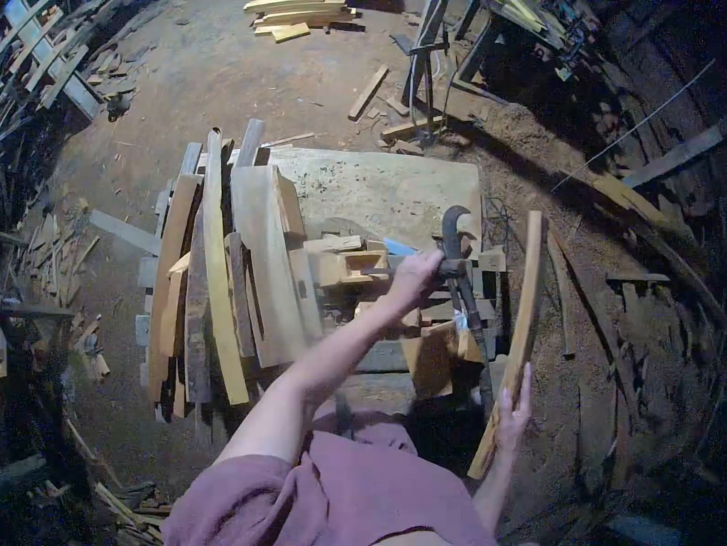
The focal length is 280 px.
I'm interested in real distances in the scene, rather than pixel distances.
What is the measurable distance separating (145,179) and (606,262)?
3024 millimetres

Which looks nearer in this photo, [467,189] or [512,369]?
[512,369]

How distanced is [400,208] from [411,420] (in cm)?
53.4

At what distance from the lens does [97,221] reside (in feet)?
1.997

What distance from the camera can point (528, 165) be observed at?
159.4cm

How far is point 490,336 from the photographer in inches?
25.16

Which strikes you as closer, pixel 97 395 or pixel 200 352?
pixel 200 352

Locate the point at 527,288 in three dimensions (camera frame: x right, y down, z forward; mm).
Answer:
(240, 23, 360)

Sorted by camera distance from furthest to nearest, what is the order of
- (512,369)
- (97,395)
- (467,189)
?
(97,395), (467,189), (512,369)

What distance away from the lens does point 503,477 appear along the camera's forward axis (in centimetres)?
30.1

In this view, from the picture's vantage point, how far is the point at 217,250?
53.4cm

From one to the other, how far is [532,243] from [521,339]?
14.0 centimetres

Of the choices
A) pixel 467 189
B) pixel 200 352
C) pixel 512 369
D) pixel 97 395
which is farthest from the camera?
pixel 97 395

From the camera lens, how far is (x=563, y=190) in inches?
63.23

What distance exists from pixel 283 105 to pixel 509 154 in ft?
4.868

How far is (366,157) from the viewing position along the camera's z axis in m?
0.729

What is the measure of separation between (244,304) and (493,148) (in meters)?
1.745

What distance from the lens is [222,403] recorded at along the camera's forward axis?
541mm

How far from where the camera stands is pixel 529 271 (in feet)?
1.175

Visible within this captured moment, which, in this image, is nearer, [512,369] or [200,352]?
[512,369]

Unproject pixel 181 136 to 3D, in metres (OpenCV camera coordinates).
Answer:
(-1.082, -0.832, 1.275)

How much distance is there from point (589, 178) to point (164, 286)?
266.9 cm

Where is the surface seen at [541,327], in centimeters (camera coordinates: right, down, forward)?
(103.1, 31.0, 135.1)
